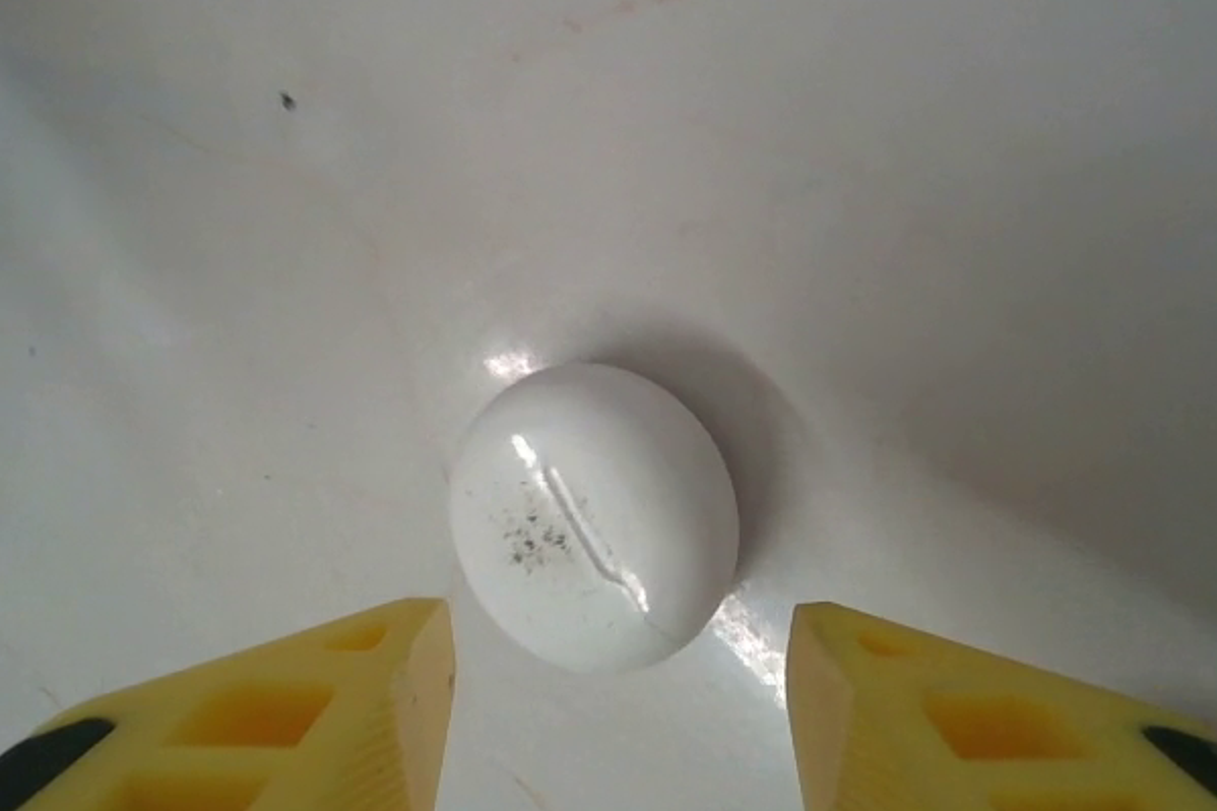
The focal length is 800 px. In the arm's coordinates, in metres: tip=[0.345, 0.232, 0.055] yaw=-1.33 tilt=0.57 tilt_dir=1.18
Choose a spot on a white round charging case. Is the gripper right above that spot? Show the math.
White round charging case: at (596, 513)
Going straight down, the gripper lands at: (689, 571)
Gap right in the picture ≈ -0.014 m
Gap up in the picture ≈ 0.007 m
Picture right, in the arm's axes = (cos(yaw), sin(yaw)) = (cos(-1.33), sin(-1.33)) = (0.238, -0.971)
Picture up, in the arm's axes = (-sin(yaw), cos(yaw)) = (0.971, 0.238)
Move = gap right * picture right + gap up * picture up = -0.014 * (0.238, -0.971) + 0.007 * (0.971, 0.238) = (0.003, 0.015) m
Goal = tip + move = (0.345, 0.232) + (0.003, 0.015) = (0.348, 0.247) m
Length of the move = sqrt(0.003^2 + 0.015^2) = 0.015 m
Lined up (within 0.02 m)? 0.015 < 0.02, so yes
